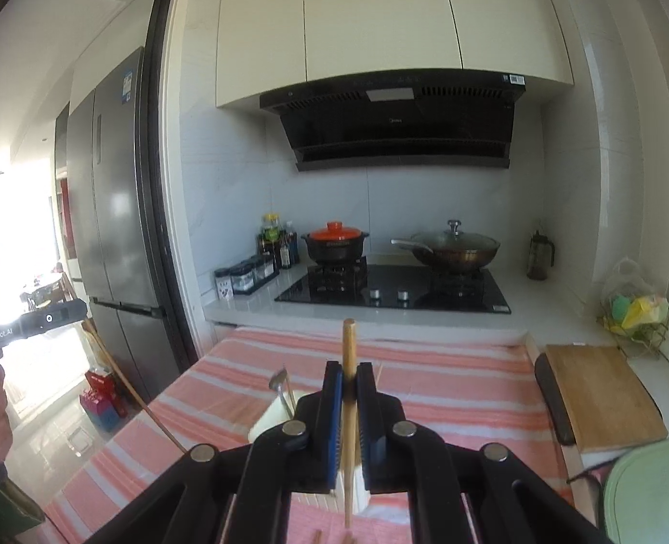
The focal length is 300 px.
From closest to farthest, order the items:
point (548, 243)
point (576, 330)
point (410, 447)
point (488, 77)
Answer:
point (410, 447)
point (576, 330)
point (488, 77)
point (548, 243)

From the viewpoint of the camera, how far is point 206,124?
91.7cm

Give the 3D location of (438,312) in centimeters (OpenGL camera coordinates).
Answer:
(29.2, -11.4, -79.6)

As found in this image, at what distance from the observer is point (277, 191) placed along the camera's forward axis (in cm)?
137.3

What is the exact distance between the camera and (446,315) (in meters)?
0.777

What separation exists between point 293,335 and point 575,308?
89.7 centimetres

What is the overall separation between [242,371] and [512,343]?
70.3 centimetres

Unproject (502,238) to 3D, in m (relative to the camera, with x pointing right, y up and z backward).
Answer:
(0.712, 0.151, -1.112)

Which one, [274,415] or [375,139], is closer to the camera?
[274,415]

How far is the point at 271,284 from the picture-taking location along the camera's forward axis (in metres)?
1.145

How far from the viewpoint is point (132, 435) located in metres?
0.446

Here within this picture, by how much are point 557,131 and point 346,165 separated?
0.869 m

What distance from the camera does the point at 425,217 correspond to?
1206mm

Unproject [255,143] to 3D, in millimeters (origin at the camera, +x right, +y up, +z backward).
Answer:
(-361, 590, -1233)

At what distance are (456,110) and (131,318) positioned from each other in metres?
1.559

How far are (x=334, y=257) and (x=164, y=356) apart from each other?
0.822 metres

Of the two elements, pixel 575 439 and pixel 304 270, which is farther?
pixel 304 270

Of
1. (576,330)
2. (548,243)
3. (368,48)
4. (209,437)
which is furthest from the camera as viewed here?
(548,243)

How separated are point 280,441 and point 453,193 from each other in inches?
48.91

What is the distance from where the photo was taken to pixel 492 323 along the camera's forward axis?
2.304ft

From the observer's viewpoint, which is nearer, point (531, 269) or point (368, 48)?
point (368, 48)

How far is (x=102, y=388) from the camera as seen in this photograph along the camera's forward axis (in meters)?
1.292

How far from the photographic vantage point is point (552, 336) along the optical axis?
59.5cm
